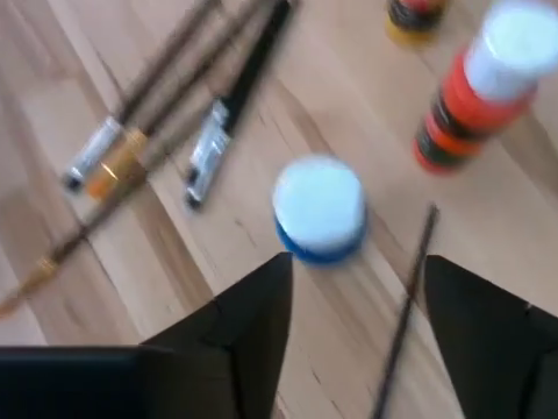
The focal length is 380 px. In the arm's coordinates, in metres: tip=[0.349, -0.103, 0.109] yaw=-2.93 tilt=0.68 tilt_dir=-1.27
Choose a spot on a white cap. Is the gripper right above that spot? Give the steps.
White cap: at (519, 47)
Where the gripper would land: (359, 308)
Gap right in the image ≈ 0.052 m
Gap up in the image ≈ 0.073 m
Image right, in the arm's axes = (cos(yaw), sin(yaw)) = (cos(-2.93), sin(-2.93)) = (-0.978, -0.210)
Image up, in the arm's axes = (-sin(yaw), cos(yaw)) = (0.210, -0.978)
Move = gap right × image right + gap up × image up = 0.052 × (-0.978, -0.210) + 0.073 × (0.210, -0.978) = (-0.036, -0.082) m
New position = tip + move = (0.349, -0.103) + (-0.036, -0.082) = (0.313, -0.185) m
Length of the move = √((-0.036)² + (-0.082)²) = 0.090 m
Lined up (within 0.02 m)? 0.090 ≥ 0.02, so no
